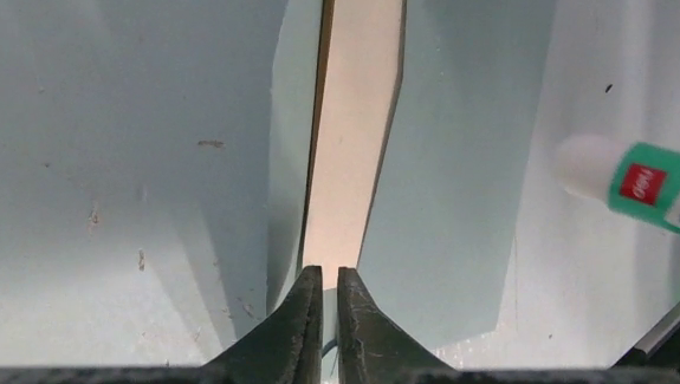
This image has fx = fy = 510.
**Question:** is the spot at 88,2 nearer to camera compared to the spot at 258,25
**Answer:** yes

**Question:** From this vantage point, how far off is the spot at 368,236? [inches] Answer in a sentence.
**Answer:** The spot at 368,236 sits about 7.3 inches away.

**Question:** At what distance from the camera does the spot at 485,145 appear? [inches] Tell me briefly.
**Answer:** Estimated at 8.3 inches.

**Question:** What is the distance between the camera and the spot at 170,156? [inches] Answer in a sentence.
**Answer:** I'd estimate 5.4 inches.

